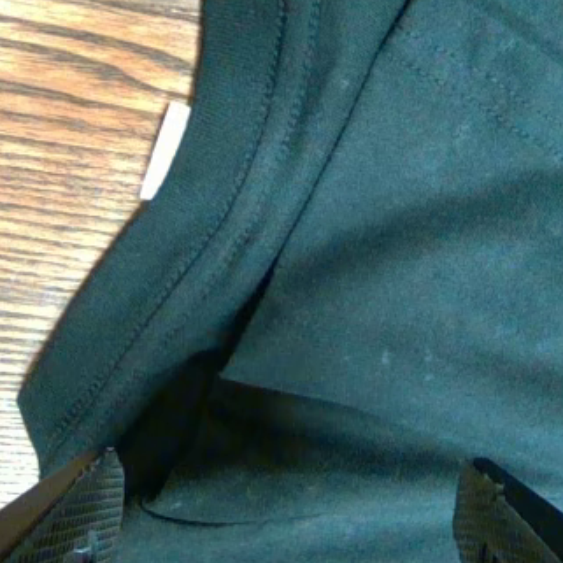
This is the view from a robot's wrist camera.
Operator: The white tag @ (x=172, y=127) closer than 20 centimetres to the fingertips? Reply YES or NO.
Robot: YES
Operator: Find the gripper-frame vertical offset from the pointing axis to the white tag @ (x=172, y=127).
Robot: up by 4.2 centimetres
